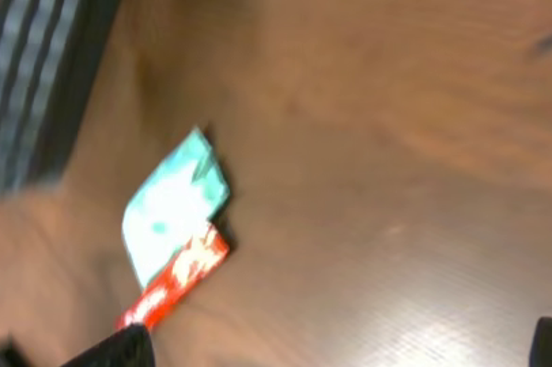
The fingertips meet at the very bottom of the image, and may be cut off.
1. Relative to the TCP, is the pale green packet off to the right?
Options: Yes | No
No
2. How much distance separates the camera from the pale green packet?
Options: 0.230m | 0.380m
0.380m
